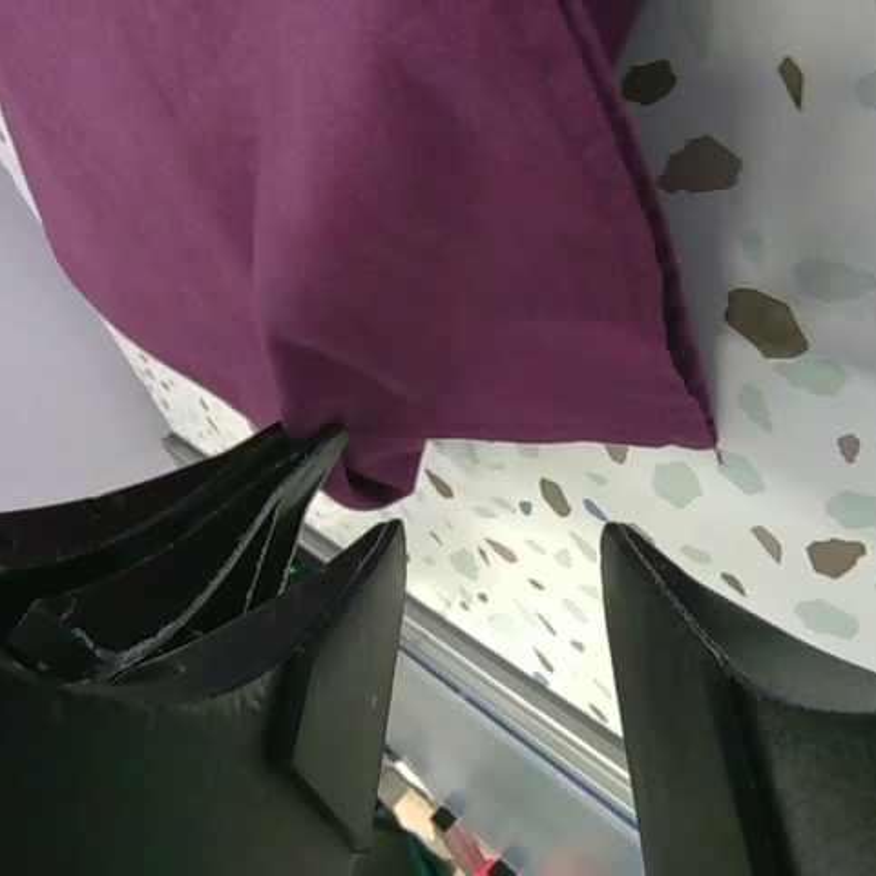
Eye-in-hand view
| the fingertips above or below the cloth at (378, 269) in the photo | Below |
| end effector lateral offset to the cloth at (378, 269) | Left: 0.03 m |
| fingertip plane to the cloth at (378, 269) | 0.06 m |
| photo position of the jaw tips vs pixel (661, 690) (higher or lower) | Higher |
